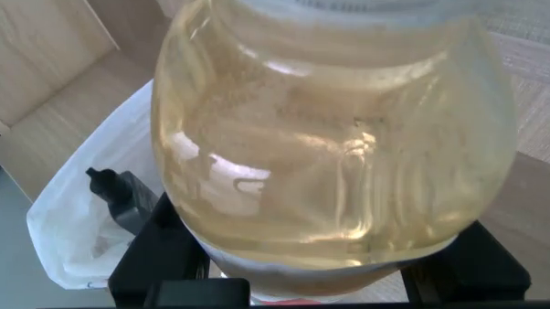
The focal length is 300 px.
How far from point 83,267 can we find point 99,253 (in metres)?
0.03

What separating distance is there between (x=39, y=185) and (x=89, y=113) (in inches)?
6.49

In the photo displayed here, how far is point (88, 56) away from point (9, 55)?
0.14 metres

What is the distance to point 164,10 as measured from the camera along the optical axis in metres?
0.70

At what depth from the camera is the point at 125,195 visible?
0.34 meters

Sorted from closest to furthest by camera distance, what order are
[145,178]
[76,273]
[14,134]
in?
[76,273] → [145,178] → [14,134]

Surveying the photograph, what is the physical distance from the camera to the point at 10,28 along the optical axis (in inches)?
20.87

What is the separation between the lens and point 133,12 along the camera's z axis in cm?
65.4

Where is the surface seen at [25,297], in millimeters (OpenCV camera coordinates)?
(-937, 537, 1106)

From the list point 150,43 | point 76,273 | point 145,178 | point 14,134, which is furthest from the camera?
point 150,43

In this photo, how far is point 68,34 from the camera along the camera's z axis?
597 mm

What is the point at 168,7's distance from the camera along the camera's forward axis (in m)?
0.68

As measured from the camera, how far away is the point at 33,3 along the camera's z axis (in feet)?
1.75

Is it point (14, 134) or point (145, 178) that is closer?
point (145, 178)

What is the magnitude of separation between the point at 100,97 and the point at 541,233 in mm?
759

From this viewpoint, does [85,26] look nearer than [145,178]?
No

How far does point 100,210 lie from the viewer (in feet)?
1.36

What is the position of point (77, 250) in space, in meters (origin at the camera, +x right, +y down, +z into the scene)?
(-0.260, 0.126, 0.388)

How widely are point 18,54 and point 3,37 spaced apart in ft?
0.12

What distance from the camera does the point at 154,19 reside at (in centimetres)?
70.0

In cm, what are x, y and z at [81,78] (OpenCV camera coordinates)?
(-43.3, -17.1, 65.7)

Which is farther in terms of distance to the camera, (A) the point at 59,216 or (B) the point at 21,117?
(B) the point at 21,117
